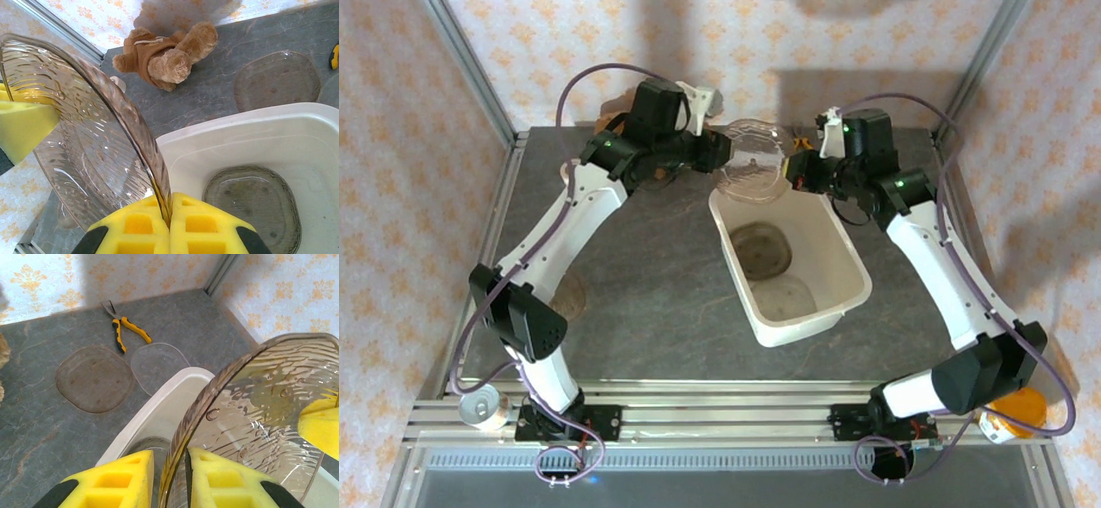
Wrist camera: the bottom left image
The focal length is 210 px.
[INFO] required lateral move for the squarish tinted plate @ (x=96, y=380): Left.
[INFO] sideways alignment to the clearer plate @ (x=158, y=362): Left 27 mm.
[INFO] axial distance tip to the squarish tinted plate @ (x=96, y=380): 322 mm.
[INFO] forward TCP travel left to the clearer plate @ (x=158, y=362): 413 mm.
